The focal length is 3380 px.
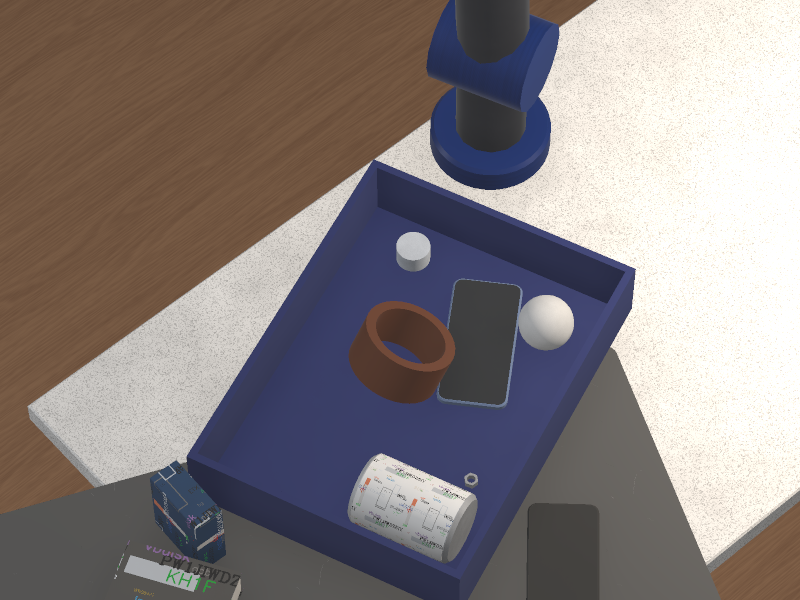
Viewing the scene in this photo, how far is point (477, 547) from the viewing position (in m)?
3.26

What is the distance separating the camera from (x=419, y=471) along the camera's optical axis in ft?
10.88

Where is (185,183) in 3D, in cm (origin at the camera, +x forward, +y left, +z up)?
(473.6, 30.1, 16.3)

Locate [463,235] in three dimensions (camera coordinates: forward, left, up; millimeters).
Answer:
(3525, -66, 67)

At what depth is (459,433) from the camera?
3412 mm

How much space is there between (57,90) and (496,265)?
1453 mm

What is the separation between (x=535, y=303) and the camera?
3.43 m

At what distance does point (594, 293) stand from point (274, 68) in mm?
1442

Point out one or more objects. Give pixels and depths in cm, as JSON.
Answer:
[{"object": "cap", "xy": [413, 251], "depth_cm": 350.6}, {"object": "ball", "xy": [546, 322], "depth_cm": 342.2}]

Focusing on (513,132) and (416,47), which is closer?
(513,132)

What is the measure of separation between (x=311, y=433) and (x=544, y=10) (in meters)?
1.61

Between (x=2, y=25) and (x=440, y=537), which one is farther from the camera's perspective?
(x=2, y=25)

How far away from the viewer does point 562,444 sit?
3408 mm

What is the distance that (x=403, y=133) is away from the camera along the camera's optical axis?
4.78m

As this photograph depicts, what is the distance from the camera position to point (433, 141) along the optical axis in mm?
3574

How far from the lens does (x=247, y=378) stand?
3.37 m

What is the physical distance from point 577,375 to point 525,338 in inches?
3.59

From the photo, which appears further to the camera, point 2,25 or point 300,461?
point 2,25
